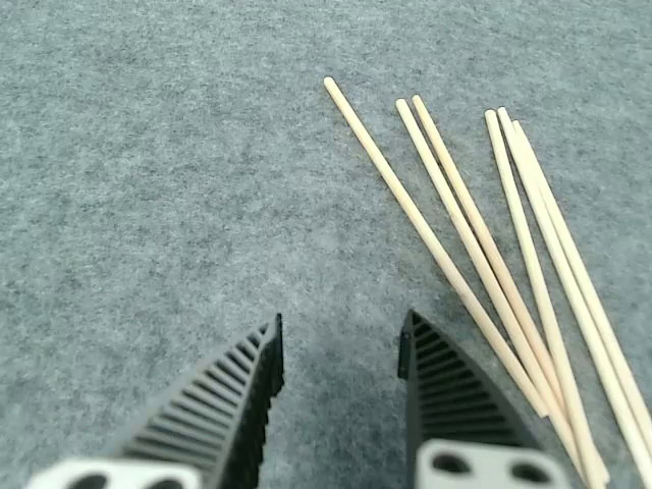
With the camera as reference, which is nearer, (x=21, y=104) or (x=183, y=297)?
(x=183, y=297)

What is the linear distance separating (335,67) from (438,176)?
3.67 inches

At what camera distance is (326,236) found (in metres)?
0.209

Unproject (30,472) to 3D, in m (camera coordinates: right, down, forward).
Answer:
(-0.102, 0.078, 0.157)

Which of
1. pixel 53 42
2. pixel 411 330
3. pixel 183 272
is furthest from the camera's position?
pixel 53 42

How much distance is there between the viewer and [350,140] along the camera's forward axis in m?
0.239

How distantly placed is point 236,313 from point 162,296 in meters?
0.032

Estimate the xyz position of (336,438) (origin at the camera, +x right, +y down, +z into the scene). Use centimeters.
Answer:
(0.4, 7.1, 16.8)

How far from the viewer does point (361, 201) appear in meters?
0.221

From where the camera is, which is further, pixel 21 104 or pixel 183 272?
pixel 21 104

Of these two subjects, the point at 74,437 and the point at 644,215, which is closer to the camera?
the point at 74,437

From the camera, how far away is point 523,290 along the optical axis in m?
0.204

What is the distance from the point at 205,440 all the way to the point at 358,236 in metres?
0.139

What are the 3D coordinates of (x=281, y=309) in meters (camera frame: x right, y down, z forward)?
(-0.018, 0.027, 0.191)

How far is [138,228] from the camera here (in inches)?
8.07

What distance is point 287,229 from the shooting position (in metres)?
0.210

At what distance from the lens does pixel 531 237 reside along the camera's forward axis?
21.8 centimetres

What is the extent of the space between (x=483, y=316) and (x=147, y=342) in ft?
0.446

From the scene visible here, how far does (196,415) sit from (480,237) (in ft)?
0.528

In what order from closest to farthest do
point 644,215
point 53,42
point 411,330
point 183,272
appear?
point 411,330 → point 183,272 → point 644,215 → point 53,42

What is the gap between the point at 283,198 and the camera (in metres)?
0.218

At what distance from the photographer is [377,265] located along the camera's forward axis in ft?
0.669

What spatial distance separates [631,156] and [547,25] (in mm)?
110
